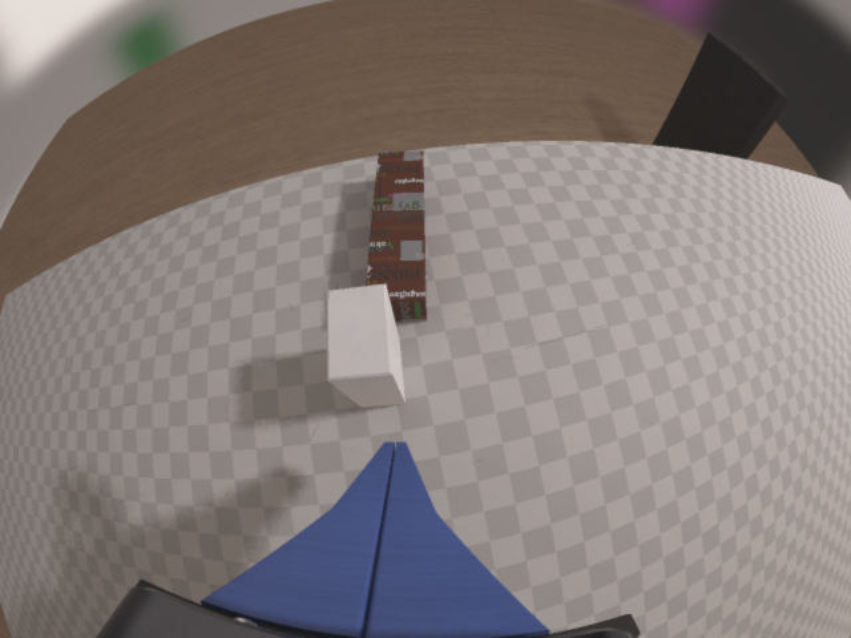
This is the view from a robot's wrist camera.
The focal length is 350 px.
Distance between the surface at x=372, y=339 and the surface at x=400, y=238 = 3 inches
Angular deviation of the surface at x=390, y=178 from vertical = 90 deg
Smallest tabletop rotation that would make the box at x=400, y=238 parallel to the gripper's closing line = 89 deg
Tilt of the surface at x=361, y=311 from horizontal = 0 deg
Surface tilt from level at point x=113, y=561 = 0 deg
